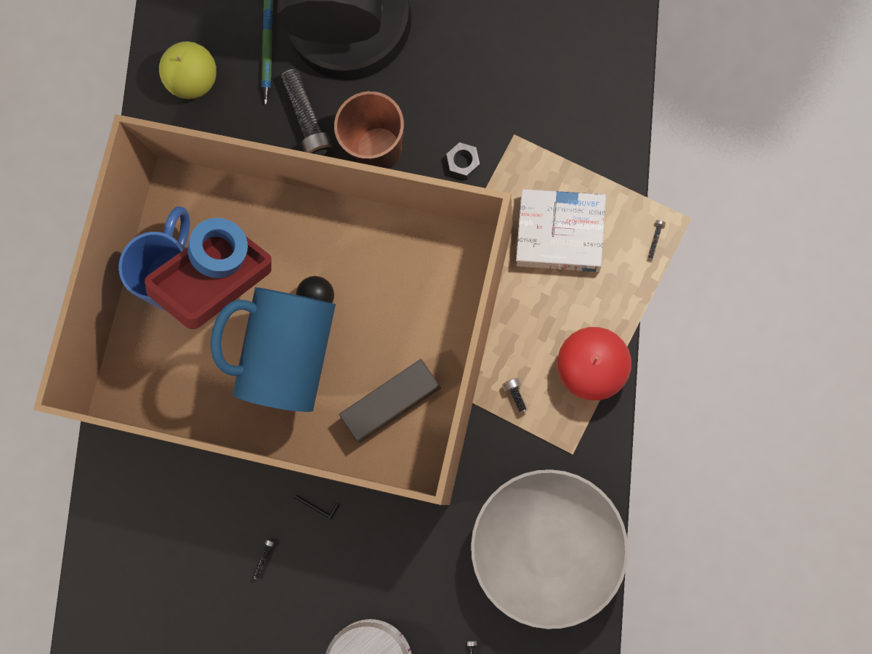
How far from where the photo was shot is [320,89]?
1.239 m

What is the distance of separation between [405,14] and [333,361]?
37.7 cm

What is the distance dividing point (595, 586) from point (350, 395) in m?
0.313

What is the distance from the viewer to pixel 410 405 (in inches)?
45.11

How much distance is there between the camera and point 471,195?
3.584 ft

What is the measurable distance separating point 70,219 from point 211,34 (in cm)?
74.0

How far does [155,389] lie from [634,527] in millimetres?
844

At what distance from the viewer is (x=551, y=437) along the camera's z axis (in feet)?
3.802

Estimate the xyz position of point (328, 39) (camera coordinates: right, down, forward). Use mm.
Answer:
(-109, -293, 1157)

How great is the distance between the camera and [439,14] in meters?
1.241

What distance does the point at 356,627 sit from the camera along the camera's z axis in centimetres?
111.2

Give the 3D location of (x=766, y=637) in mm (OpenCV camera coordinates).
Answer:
(494, 465, 1700)

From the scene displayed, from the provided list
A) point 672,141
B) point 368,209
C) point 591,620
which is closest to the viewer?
point 591,620

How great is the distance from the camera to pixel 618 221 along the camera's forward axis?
1.188m

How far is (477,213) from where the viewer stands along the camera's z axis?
1.158 meters

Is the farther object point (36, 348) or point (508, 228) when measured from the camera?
point (36, 348)

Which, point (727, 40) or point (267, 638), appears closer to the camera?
point (267, 638)
